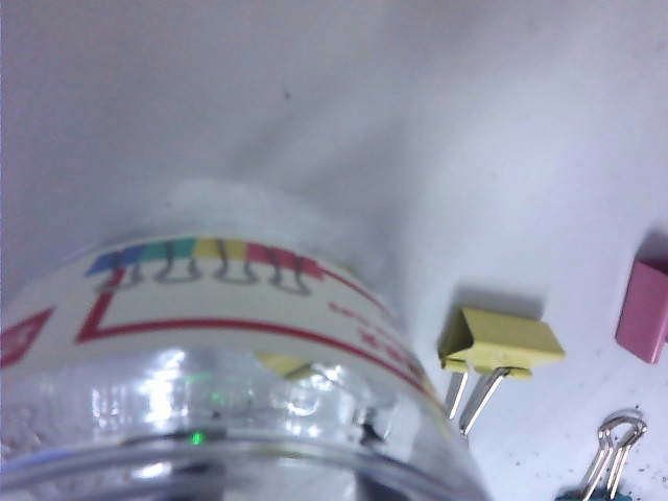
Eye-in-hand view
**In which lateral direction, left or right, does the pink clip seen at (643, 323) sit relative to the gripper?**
Right.

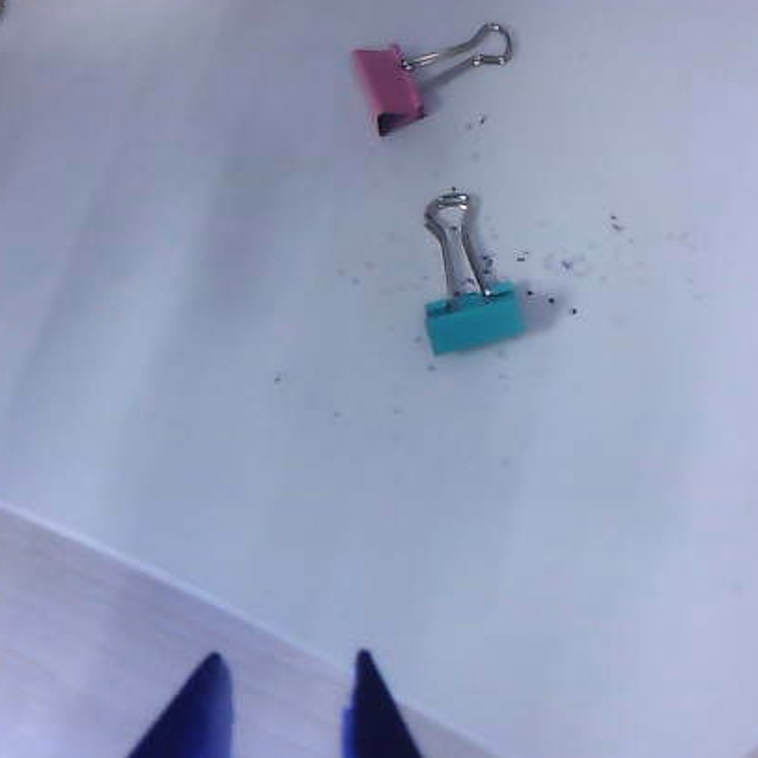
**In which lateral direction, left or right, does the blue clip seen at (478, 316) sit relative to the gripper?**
Right.

